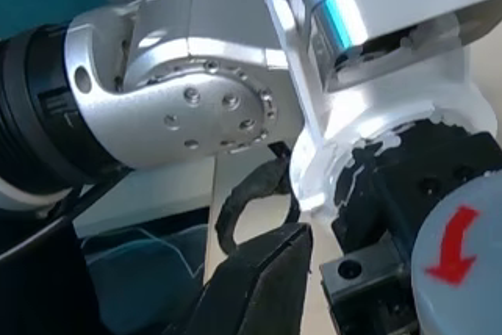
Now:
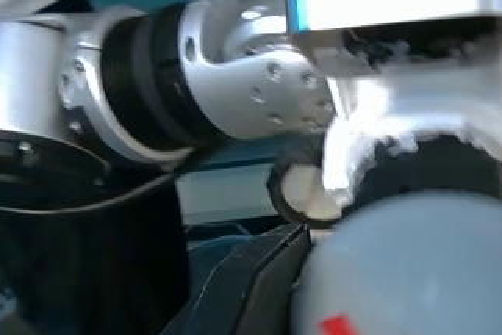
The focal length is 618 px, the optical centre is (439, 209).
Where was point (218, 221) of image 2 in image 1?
[115, 228]
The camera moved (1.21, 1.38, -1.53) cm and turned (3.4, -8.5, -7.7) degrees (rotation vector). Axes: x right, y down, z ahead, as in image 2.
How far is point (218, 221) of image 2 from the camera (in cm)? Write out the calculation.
In image 1: (115, 228)
Lens distortion: small
Corrected for the turn = (115, 228) rotated by (-3.4, 8.5, 7.7) degrees = (222, 227)
Parallax in y = 227 - 221 = 6 px, too small to triangulate
Depth by eye ≈ 133.1 cm
